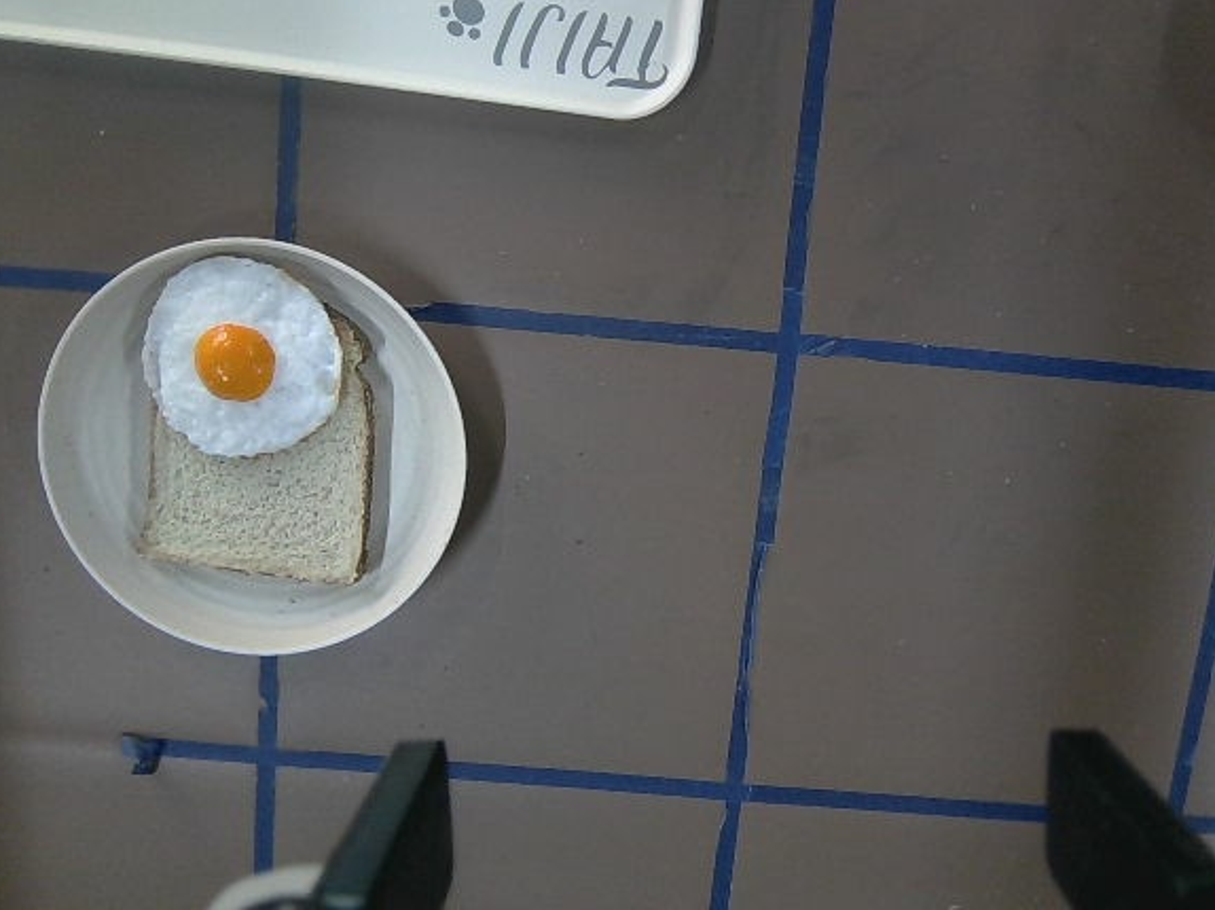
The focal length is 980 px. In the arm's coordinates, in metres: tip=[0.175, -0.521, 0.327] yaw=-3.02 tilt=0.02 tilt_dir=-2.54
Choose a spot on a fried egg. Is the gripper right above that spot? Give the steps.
Fried egg: pixel (238, 343)
Going straight down, the gripper lands at: (681, 453)
Offset right in the picture ≈ -0.200 m
Offset up in the picture ≈ 0.061 m
Picture right, in the arm's axes = (cos(yaw), sin(yaw)) = (cos(-3.02), sin(-3.02)) = (-0.993, -0.121)
Picture up, in the arm's axes = (-sin(yaw), cos(yaw)) = (0.121, -0.993)
Move = offset right × picture right + offset up × picture up = -0.200 × (-0.993, -0.121) + 0.061 × (0.121, -0.993) = (0.206, -0.036) m
Goal = tip + move = (0.175, -0.521) + (0.206, -0.036) = (0.381, -0.557) m
Length of the move = √(0.206² + (-0.036)²) = 0.209 m
Lined up (within 0.02 m)? 0.209 ≥ 0.02, so no
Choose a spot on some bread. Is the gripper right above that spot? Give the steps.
Bread: pixel (286, 513)
Going straight down, the gripper lands at: (681, 453)
Offset right in the picture ≈ -0.190 m
Offset up in the picture ≈ -0.021 m
Picture right, in the arm's axes = (cos(yaw), sin(yaw)) = (cos(-3.02), sin(-3.02)) = (-0.993, -0.121)
Picture up, in the arm's axes = (-sin(yaw), cos(yaw)) = (0.121, -0.993)
Move = offset right × picture right + offset up × picture up = -0.190 × (-0.993, -0.121) + (-0.021) × (0.121, -0.993) = (0.186, 0.044) m
Goal = tip + move = (0.175, -0.521) + (0.186, 0.044) = (0.361, -0.477) m
Length of the move = √(0.186² + 0.044²) = 0.191 m
Lined up (within 0.02 m)? 0.191 ≥ 0.02, so no
